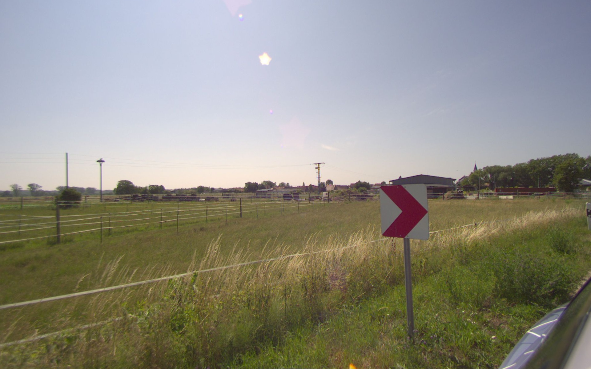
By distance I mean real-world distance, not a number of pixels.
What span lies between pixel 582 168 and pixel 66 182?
107 meters

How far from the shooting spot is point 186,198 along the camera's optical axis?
7819 cm

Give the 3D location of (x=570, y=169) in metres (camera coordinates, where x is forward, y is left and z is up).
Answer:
(68.24, -62.20, 2.40)

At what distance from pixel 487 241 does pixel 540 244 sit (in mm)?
1374

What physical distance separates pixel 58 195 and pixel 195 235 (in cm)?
5073

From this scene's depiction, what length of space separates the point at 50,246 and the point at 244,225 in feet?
37.6

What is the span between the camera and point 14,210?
46826 millimetres

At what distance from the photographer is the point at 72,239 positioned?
18.9m

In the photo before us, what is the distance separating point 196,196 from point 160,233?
196 feet

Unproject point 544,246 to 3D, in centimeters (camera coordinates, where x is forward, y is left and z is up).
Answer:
(733, -606, -152)

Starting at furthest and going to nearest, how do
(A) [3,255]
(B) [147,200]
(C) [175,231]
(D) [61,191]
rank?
1. (B) [147,200]
2. (D) [61,191]
3. (C) [175,231]
4. (A) [3,255]

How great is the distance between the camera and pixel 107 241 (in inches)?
687

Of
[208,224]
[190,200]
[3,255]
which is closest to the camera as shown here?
[3,255]

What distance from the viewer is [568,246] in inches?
265

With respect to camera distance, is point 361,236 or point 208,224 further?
point 208,224

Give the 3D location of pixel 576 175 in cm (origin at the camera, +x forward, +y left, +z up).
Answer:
(6885, -6430, 129)

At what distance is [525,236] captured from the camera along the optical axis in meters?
9.40

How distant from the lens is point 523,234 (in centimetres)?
936

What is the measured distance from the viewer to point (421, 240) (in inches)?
592

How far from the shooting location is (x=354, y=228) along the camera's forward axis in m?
19.5

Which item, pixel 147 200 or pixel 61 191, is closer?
pixel 61 191

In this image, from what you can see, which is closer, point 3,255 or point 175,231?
point 3,255

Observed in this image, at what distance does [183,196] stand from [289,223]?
2399 inches
